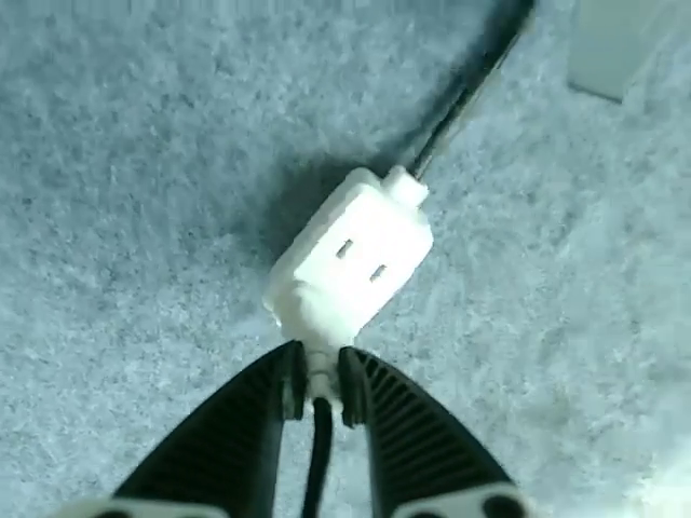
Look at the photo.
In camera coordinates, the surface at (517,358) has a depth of one hundred sixty millimetres.
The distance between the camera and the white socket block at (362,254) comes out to one hundred twenty-four millimetres.
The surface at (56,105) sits one hundred thirty-five millimetres from the camera.
